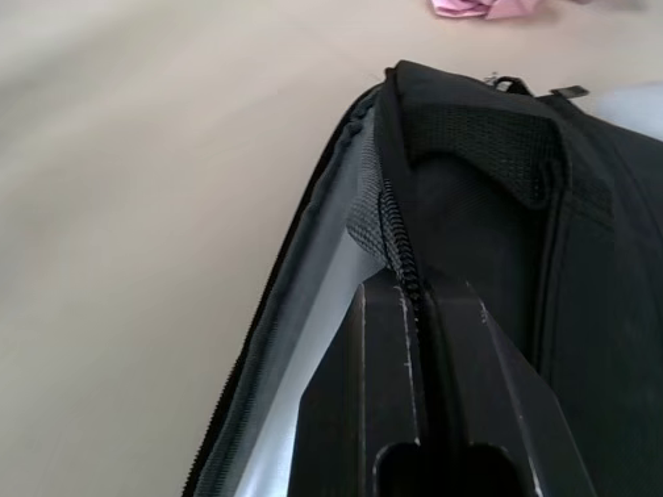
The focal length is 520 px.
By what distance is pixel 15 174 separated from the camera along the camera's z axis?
0.237 metres

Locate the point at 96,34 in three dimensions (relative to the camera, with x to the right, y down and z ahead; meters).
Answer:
(-0.127, -0.116, 0.283)

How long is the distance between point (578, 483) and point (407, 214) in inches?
2.14

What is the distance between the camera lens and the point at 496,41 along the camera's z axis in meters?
0.321

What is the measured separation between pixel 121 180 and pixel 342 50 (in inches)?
5.77

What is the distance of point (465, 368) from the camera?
6.5cm

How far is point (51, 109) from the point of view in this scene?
0.256 metres

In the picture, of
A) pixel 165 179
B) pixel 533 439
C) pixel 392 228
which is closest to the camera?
pixel 533 439

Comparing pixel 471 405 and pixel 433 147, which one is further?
pixel 433 147

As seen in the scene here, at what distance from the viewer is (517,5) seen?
0.332 meters

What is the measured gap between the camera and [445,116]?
126mm

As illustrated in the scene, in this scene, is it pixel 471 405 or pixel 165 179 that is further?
pixel 165 179

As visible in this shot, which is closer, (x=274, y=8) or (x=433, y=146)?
(x=433, y=146)

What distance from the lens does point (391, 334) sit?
2.74 inches

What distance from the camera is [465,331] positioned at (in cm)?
7.0

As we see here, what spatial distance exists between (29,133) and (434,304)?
0.791 ft

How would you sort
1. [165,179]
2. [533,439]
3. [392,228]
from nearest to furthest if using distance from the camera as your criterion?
[533,439], [392,228], [165,179]

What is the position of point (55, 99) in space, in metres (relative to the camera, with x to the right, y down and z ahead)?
(-0.136, -0.074, 0.259)

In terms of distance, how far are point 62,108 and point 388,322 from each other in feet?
0.801

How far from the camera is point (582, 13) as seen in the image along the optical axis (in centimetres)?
35.1

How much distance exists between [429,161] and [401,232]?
0.129 feet

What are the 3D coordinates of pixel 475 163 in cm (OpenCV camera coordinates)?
(3.6, -2.1, 12.6)

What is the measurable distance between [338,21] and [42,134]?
0.582 feet
